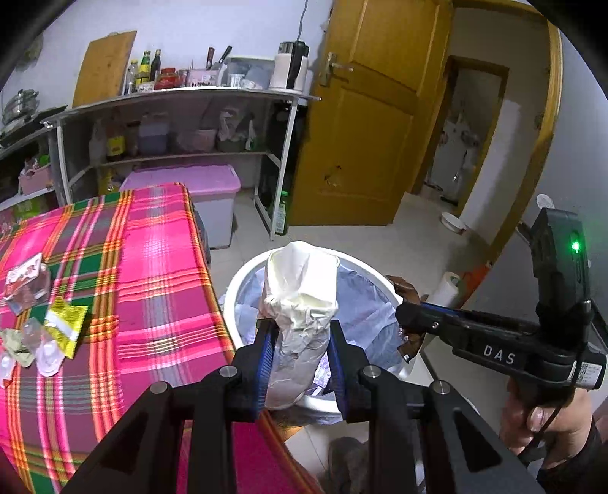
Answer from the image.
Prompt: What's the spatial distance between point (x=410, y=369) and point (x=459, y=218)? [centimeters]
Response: 251.2 centimeters.

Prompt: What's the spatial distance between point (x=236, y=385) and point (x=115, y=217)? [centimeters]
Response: 36.6 centimeters.

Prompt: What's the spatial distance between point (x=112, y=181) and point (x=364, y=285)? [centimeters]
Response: 132.6 centimeters.

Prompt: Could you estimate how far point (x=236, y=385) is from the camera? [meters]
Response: 0.074 meters.

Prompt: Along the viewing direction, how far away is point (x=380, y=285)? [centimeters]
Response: 34.0 centimeters.

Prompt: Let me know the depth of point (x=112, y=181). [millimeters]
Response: 886 millimeters.

